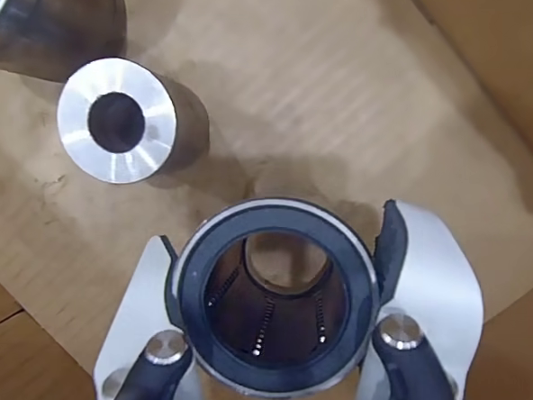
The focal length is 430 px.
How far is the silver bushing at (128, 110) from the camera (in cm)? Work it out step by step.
True size ≈ 3.6 cm
Endpoints: (115, 58), (146, 177)
Size in the image = sqrt((146 - 115)^2 + (177 - 58)^2) = 123 px
Distance = focal length * true size / size in the image = 430 * 3.6 / 123 = 12.6 cm
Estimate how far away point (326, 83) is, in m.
0.171
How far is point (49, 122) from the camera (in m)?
0.180
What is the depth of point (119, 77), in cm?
12.7
